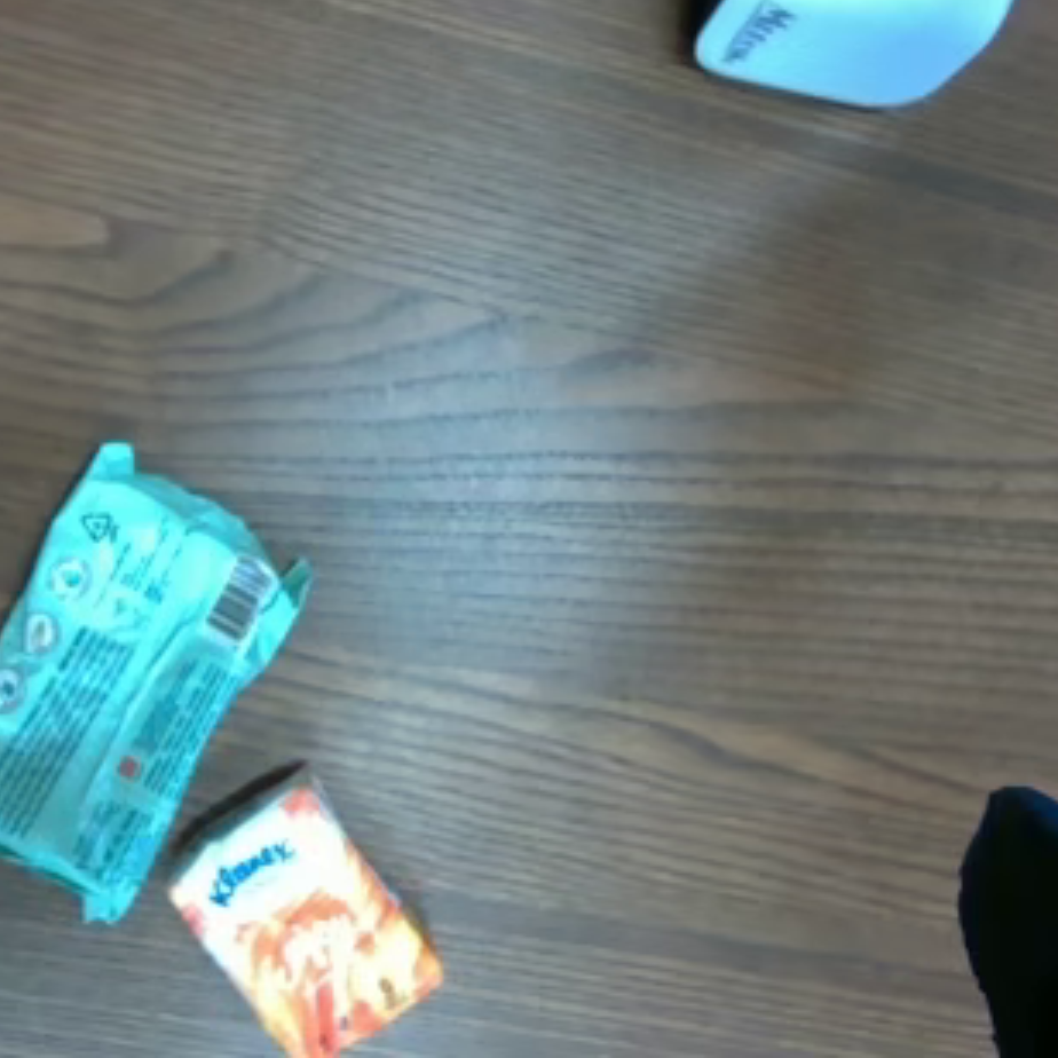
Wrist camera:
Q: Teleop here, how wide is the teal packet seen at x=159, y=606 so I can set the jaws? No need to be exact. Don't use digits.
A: Seven centimetres.
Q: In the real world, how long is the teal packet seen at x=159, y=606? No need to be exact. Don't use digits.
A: Eleven centimetres.
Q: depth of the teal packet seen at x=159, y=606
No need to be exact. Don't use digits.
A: Thirty-three centimetres.
